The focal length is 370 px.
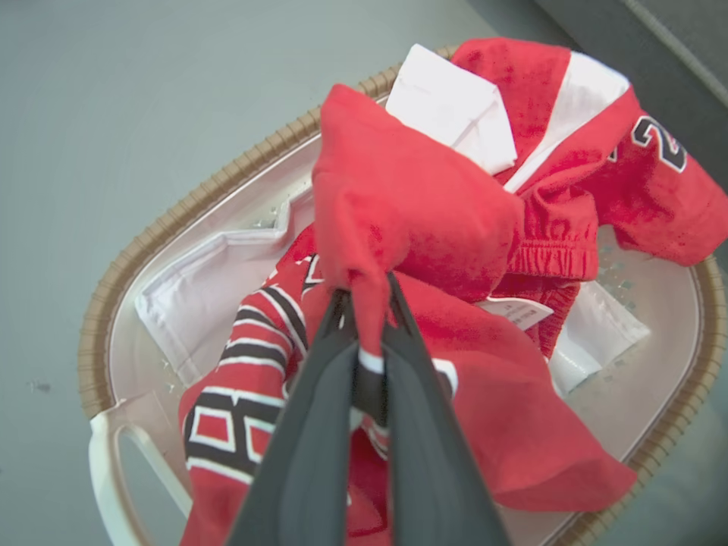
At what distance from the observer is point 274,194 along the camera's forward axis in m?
0.207

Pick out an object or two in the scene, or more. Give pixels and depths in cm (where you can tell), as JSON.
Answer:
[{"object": "white liner", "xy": [205, 296], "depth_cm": 20.2}, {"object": "clothing", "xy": [418, 220]}, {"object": "basket", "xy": [191, 200], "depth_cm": 17.3}]

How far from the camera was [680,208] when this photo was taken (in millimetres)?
186

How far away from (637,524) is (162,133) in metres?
0.552

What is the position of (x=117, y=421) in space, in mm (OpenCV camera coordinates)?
(-103, 62, 151)

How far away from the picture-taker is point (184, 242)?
0.596 ft

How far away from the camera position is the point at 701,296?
0.657 ft

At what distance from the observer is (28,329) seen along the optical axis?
293 millimetres

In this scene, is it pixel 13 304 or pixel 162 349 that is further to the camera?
pixel 13 304

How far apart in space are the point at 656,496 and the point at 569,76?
0.364m

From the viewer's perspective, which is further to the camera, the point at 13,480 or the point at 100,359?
the point at 13,480

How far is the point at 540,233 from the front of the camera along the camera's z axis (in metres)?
0.182

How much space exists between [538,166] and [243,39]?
1.065ft

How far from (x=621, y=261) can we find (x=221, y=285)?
9.93 inches

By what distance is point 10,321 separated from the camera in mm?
293

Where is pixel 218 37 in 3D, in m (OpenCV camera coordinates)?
(-0.145, -0.237, 0.353)

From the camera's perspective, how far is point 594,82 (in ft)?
0.623

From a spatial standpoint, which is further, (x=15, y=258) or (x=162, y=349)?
(x=15, y=258)
